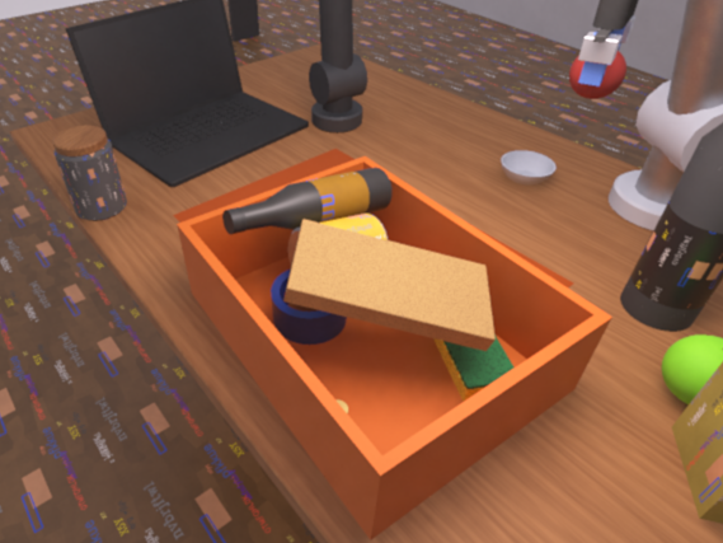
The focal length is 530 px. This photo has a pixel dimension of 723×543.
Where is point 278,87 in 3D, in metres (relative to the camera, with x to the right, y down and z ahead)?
(-0.204, -0.451, 1.275)

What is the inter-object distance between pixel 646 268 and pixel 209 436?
103.2cm

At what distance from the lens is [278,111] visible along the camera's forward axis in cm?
114.5

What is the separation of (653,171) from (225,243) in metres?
0.665

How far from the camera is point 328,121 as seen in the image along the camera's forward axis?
108.3 centimetres

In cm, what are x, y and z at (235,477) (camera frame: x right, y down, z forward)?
(-29.7, 48.4, 122.1)

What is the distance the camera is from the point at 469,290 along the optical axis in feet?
1.957

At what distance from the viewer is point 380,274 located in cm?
57.5

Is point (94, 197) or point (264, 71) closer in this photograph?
point (94, 197)

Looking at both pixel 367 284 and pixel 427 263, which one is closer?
pixel 367 284

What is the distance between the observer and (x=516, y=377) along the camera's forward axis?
497mm

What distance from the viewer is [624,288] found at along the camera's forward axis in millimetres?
757

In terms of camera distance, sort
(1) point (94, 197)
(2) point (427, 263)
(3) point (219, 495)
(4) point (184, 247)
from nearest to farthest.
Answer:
1. (2) point (427, 263)
2. (4) point (184, 247)
3. (1) point (94, 197)
4. (3) point (219, 495)

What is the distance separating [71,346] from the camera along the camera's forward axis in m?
1.476

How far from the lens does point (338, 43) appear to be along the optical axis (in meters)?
1.008

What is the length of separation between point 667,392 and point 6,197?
2.310 m

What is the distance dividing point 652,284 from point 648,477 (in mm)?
242

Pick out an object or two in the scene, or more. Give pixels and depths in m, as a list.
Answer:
- box (391, 285): 0.569 m
- jar (89, 172): 0.774 m
- bottle (717, 207): 0.606 m
